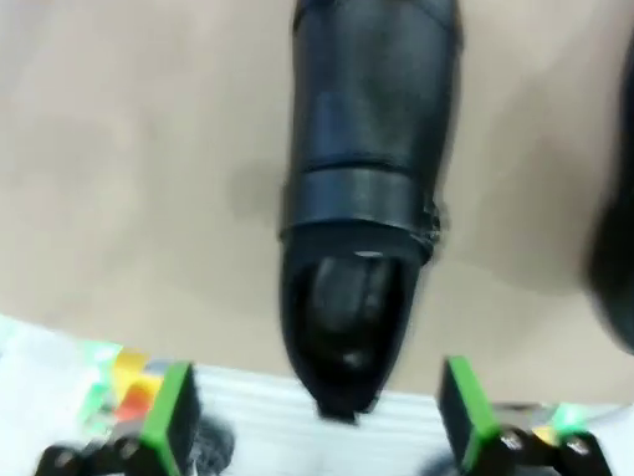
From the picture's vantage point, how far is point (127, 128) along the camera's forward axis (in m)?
0.258

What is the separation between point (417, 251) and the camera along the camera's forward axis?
0.190 metres

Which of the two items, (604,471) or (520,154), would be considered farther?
(520,154)

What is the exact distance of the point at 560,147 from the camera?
0.245m

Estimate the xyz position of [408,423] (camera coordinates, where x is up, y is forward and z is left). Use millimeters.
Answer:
(-250, 569, -124)

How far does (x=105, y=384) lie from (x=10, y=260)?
290 mm

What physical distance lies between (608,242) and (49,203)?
38.0 centimetres

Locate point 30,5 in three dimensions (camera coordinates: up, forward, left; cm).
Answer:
(14.7, 21.7, 18.0)

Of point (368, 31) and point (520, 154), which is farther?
point (520, 154)

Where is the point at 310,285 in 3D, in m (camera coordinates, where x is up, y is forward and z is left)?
(-0.021, 0.202, 0.003)

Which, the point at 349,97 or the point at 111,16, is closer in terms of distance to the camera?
the point at 349,97

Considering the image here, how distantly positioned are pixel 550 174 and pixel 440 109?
4.16 inches

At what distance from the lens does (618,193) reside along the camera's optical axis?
23.4 centimetres

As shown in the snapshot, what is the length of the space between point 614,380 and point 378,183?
0.331m

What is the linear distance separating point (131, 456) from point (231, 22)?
0.705 feet

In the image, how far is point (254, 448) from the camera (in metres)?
0.619

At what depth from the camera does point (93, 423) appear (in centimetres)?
52.0

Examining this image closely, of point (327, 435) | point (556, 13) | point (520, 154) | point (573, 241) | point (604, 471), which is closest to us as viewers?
point (604, 471)

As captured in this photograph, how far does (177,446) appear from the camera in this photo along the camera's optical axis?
0.104m

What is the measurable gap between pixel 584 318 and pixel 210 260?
0.285 meters

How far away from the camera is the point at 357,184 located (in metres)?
0.185

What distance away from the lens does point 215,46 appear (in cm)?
23.1

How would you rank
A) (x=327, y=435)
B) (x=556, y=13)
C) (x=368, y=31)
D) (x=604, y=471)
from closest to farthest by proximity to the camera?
1. (x=604, y=471)
2. (x=368, y=31)
3. (x=556, y=13)
4. (x=327, y=435)
